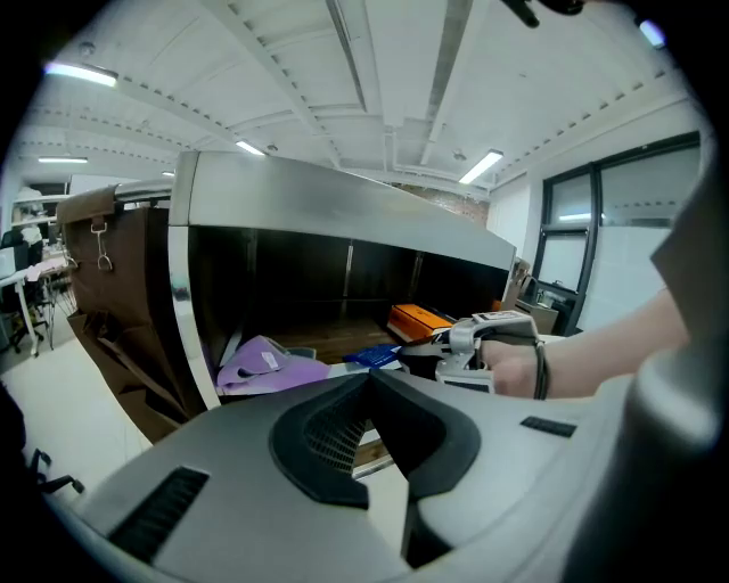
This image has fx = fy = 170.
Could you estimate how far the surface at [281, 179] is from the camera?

5.9 inches.

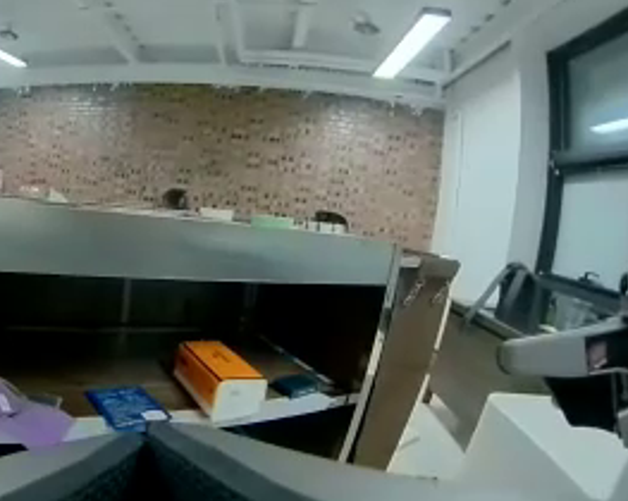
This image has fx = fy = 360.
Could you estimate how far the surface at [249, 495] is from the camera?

2.7 inches.

